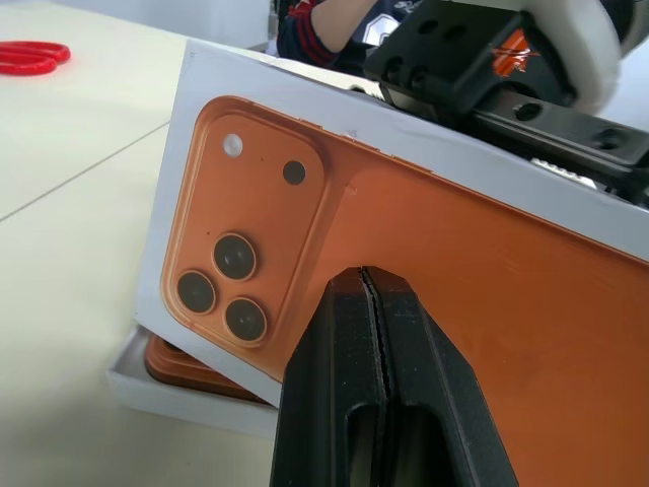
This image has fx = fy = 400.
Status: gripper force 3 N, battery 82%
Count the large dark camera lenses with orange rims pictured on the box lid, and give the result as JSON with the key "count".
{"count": 3}
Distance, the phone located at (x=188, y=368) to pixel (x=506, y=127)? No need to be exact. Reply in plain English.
The distance is about 0.13 m.
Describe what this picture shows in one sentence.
A black gripper is in front of a white box lid picturing an orange phone, tilted over the box's other half on a pale table, with a red-handled object and part of a person behind.
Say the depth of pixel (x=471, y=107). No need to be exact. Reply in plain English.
0.10 m or so.
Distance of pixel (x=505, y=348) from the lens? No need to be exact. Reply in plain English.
Close to 0.10 m.
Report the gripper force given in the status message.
3 N
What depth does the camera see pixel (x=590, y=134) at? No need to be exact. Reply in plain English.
It's roughly 0.09 m from the lens.
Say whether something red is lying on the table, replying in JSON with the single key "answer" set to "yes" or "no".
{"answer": "yes"}
